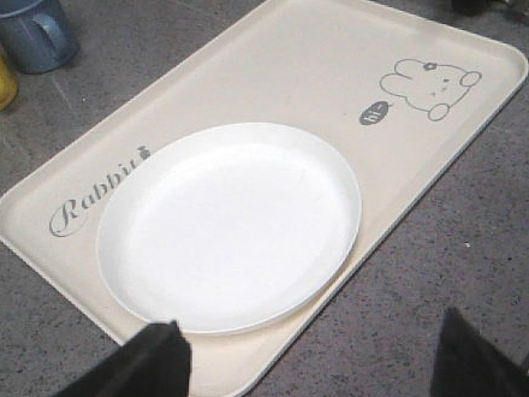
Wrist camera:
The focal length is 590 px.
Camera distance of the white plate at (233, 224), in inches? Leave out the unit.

16.5

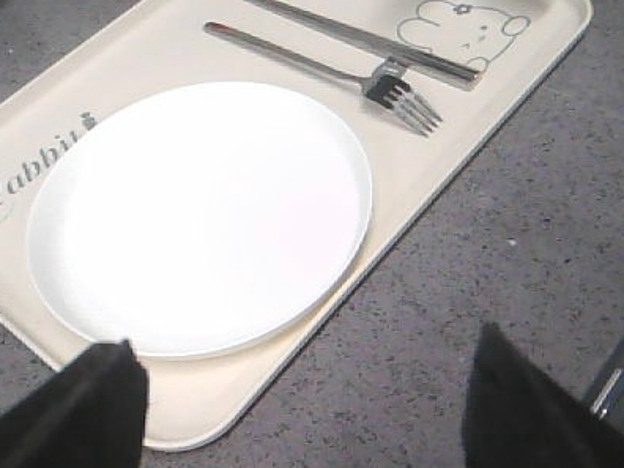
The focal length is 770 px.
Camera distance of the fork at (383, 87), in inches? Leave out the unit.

17.6

